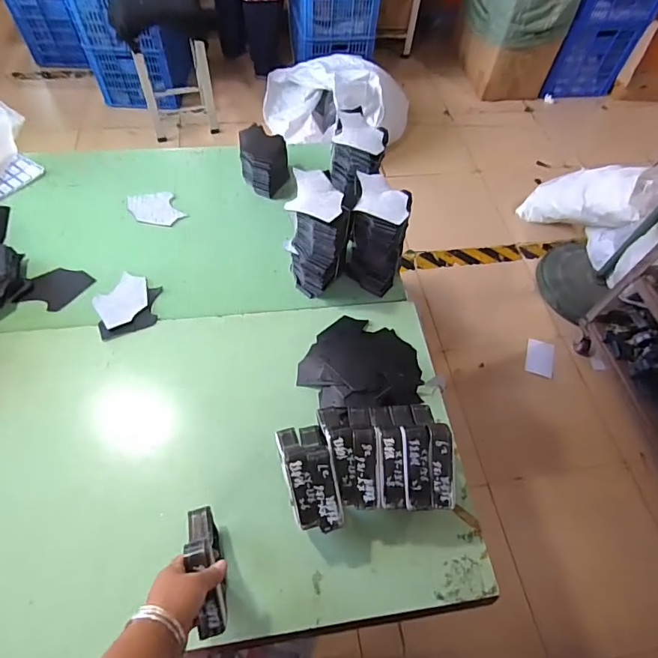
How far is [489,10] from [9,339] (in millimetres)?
2429

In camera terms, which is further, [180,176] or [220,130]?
[220,130]

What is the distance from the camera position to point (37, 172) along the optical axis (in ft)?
3.398

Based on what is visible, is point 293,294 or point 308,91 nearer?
point 293,294

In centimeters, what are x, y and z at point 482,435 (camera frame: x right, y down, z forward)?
(53.9, 37.3, 155.0)

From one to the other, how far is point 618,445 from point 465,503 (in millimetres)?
1153

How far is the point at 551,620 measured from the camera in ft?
4.147

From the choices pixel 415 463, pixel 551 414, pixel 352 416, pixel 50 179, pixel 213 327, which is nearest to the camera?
pixel 415 463

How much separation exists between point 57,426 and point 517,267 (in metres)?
1.645

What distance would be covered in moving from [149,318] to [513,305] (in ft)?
4.579

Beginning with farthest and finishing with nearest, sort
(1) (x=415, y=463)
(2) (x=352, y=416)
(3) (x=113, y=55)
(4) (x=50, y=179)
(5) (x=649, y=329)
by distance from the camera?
(3) (x=113, y=55), (5) (x=649, y=329), (4) (x=50, y=179), (2) (x=352, y=416), (1) (x=415, y=463)

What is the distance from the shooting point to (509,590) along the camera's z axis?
1.306 metres

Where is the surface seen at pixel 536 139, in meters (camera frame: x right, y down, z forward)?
(1.084, -0.990, 2.308)

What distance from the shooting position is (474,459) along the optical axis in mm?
1510

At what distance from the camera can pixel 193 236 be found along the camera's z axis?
96.9 cm

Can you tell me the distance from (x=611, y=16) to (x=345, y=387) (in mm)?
2420

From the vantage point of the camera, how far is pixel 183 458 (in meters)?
0.713

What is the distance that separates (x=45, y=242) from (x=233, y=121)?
1566mm

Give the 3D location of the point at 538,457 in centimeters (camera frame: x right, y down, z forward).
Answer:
(75.4, 46.2, 158.7)

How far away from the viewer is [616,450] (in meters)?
1.534

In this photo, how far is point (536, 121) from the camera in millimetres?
2378

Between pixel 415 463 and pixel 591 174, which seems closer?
pixel 415 463

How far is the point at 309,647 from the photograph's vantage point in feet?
2.303
